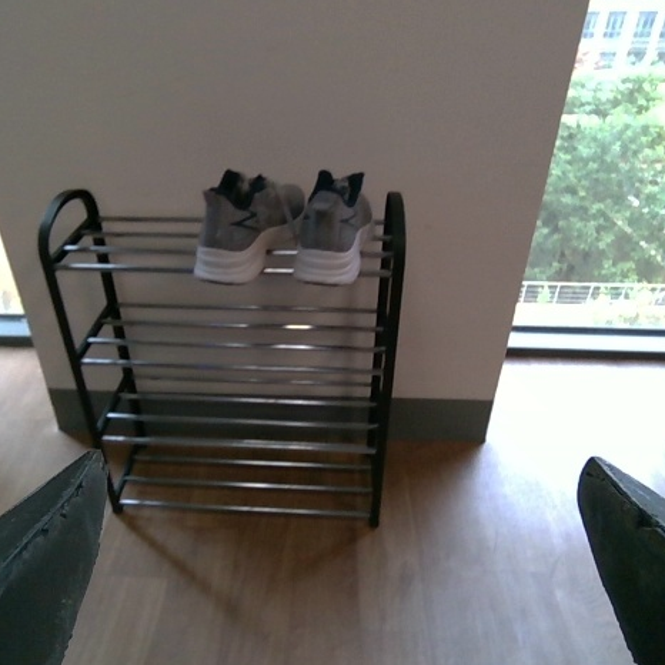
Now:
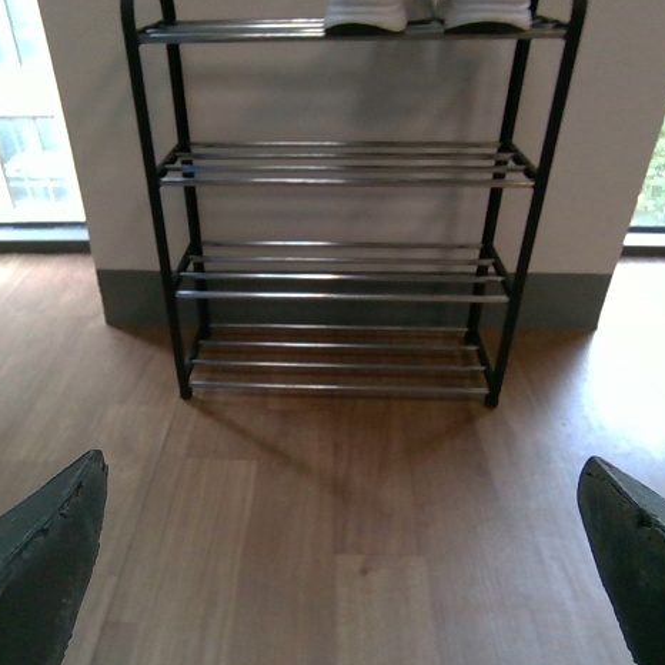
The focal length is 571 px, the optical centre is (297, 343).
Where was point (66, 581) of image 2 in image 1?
on the gripper
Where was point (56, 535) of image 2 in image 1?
on the gripper
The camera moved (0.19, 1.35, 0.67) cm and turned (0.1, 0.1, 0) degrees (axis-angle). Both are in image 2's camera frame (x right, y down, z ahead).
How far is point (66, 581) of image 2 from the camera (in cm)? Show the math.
In image 1: it moves with the camera, so can't triangulate
Estimated depth: about 8.3 cm
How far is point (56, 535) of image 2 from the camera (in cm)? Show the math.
In image 1: it moves with the camera, so can't triangulate
Estimated depth: about 7.9 cm
